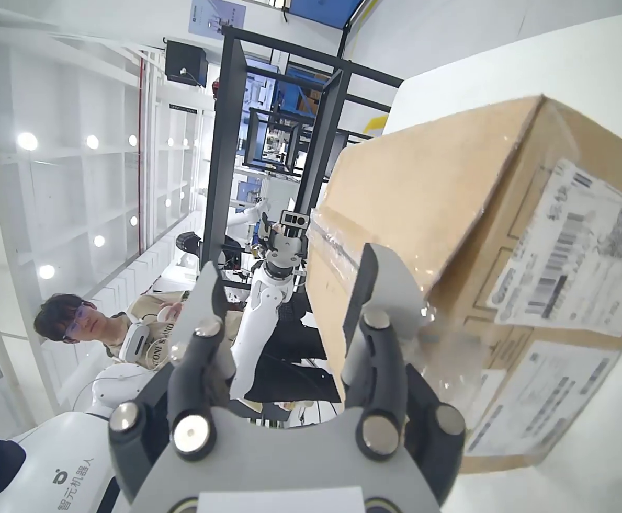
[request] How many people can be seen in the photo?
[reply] One person
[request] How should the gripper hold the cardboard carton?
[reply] Grip it firmly without crushing the cardboard
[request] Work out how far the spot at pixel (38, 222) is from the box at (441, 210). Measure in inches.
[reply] Measured point to point, the spot at pixel (38, 222) and the box at (441, 210) are 196.1 inches apart.
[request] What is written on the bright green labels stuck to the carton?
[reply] The labels are white, not green
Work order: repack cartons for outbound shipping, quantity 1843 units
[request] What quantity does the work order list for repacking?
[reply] 1843 units
